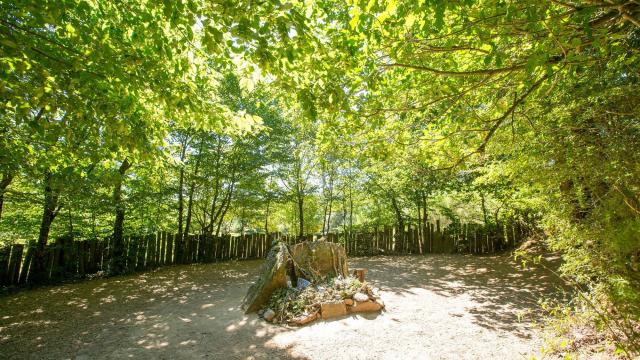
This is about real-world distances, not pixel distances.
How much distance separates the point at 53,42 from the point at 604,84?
5160 mm

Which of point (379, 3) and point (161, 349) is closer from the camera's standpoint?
point (379, 3)

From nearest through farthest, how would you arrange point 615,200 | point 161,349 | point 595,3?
point 595,3 < point 615,200 < point 161,349

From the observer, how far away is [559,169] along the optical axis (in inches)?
145

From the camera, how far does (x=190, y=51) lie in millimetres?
3527

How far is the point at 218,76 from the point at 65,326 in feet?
13.4

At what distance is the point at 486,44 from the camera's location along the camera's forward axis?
3.00m

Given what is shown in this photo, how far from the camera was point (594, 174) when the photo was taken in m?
3.34

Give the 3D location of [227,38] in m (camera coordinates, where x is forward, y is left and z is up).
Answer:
(3.48, 1.01, 1.55)

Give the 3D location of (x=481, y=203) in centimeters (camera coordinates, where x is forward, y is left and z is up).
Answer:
(1147, -583, -85)

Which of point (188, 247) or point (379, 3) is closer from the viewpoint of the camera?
point (379, 3)

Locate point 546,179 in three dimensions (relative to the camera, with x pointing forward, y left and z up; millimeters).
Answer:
(4062, -2897, 6)

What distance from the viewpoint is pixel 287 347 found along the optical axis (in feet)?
12.3

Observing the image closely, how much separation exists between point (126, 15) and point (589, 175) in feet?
17.4

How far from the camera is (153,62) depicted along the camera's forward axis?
10.9 feet

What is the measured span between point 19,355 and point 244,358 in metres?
2.52

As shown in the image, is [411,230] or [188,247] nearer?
[188,247]

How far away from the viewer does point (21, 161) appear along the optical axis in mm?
4070

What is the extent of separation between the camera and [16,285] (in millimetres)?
6547

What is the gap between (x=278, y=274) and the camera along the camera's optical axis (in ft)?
17.8

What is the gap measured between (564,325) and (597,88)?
250 cm

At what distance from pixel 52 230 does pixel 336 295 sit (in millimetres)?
8014

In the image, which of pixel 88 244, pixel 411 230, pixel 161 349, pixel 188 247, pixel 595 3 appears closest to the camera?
pixel 595 3
